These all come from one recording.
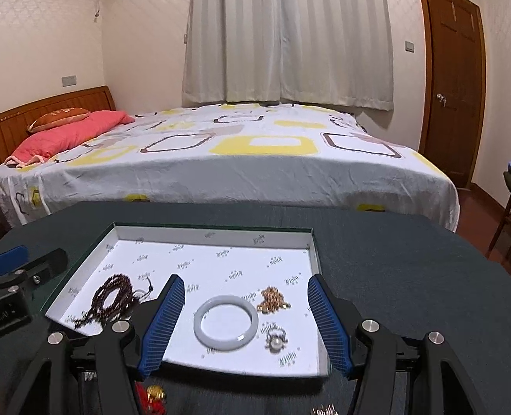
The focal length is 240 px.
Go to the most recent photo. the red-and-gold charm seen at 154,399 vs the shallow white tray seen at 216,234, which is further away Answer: the shallow white tray
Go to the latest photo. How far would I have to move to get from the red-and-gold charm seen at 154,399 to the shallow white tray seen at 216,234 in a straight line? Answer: about 0.241 metres
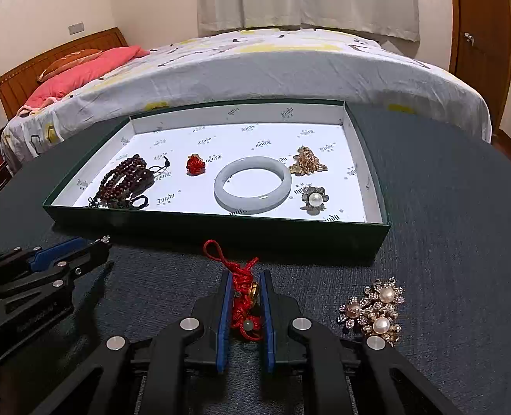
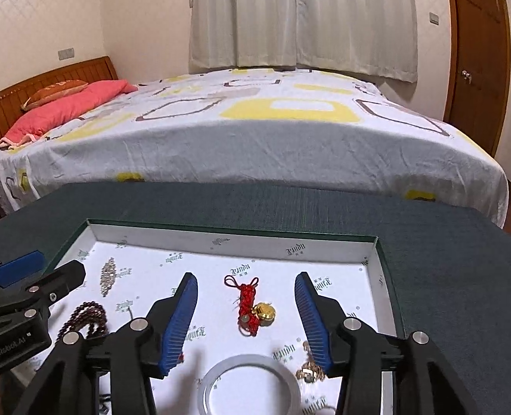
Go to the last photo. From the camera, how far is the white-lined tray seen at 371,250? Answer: about 0.206 metres
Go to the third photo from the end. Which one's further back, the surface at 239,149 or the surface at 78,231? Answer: the surface at 239,149
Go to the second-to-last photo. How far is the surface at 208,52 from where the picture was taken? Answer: about 0.607 metres
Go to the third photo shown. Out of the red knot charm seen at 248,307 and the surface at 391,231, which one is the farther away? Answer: the surface at 391,231
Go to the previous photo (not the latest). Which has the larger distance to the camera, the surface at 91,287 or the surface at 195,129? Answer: the surface at 195,129
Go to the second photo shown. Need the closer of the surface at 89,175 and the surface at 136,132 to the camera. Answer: the surface at 89,175
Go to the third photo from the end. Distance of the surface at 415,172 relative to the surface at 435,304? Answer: about 0.337 metres
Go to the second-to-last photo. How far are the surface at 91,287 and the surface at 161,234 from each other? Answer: about 0.078 metres
